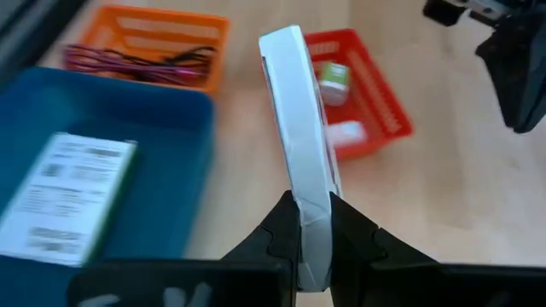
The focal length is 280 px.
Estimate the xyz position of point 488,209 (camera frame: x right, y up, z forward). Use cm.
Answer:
(22.8, -5.7, 29.3)

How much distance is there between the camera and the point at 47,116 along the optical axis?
275 millimetres

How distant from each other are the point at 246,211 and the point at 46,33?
347mm

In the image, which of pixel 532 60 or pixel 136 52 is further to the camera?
pixel 136 52

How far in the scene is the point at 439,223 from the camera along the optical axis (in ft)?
0.924

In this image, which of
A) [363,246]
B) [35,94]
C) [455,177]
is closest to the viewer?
[363,246]

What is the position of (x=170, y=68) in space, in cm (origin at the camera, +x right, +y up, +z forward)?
(-12.1, 10.1, 31.6)

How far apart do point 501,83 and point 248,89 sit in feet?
0.823

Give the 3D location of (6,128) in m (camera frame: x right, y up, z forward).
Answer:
(-0.236, 0.024, 0.240)

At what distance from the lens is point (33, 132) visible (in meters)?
0.264

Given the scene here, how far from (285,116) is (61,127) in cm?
30.9

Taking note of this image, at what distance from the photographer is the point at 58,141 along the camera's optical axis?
0.276m

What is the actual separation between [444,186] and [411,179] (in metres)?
0.037

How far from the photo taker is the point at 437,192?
0.298m

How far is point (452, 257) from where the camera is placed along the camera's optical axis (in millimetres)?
266

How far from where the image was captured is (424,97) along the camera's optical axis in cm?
36.2

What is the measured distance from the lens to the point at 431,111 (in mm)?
352

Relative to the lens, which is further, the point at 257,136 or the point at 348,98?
the point at 348,98

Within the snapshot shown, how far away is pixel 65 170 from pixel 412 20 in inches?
20.15

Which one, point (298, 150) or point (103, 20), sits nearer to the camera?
point (298, 150)

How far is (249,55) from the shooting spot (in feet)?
1.233

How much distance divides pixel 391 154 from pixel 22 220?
0.365 metres

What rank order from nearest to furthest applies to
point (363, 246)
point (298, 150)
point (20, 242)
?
point (363, 246), point (298, 150), point (20, 242)
